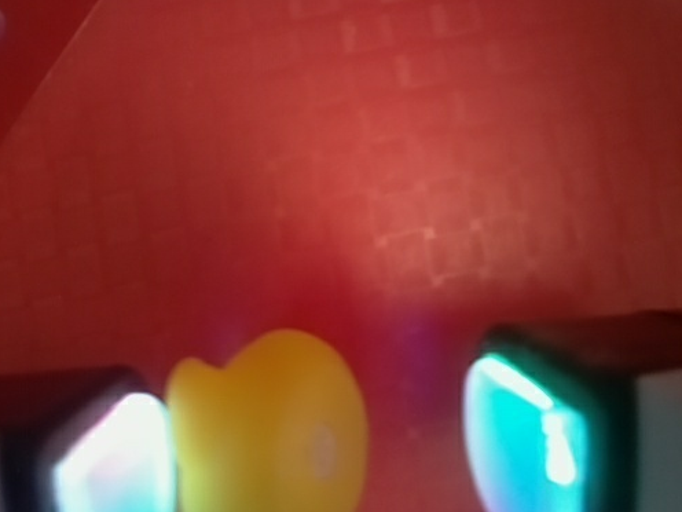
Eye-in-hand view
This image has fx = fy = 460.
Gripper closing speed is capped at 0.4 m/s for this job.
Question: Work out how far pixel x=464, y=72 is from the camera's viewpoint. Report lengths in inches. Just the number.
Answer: 4

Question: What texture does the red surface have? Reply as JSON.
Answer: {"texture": "grid of small raised squares"}

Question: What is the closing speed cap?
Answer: The closing speed cap is 0.4 m/s.

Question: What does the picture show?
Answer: A blurry close-up of a rounded yellow object between two gripper fingers with glowing tips, over a red textured surface.

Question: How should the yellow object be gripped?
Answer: Gently, from both sides

